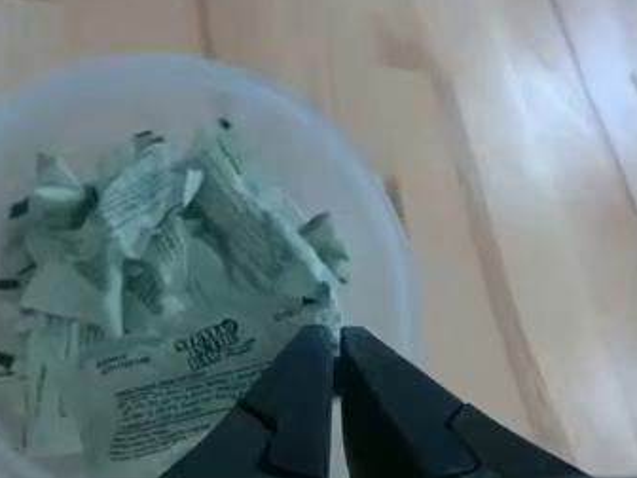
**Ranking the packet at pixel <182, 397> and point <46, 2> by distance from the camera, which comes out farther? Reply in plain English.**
Between the packet at pixel <182, 397> and point <46, 2>, the one lying at greater depth is point <46, 2>.

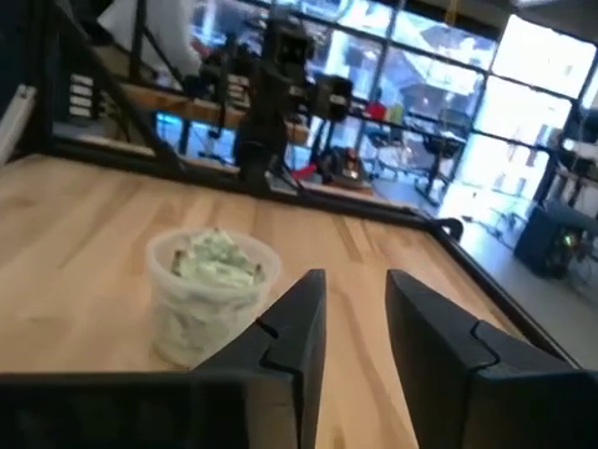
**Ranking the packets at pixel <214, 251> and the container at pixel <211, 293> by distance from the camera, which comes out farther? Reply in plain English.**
Between the packets at pixel <214, 251> and the container at pixel <211, 293>, the one lying at greater depth is the packets.

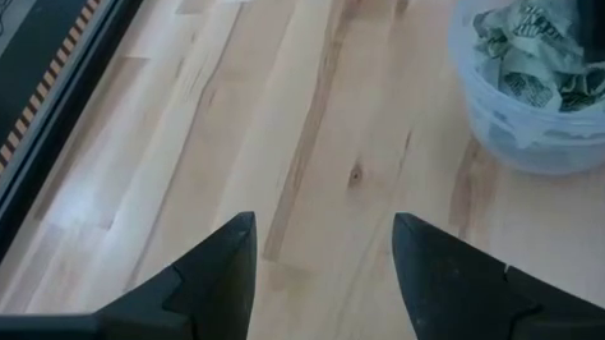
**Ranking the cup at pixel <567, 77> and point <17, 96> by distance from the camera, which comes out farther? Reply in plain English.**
Between the cup at pixel <567, 77> and point <17, 96>, the one lying at greater depth is point <17, 96>.

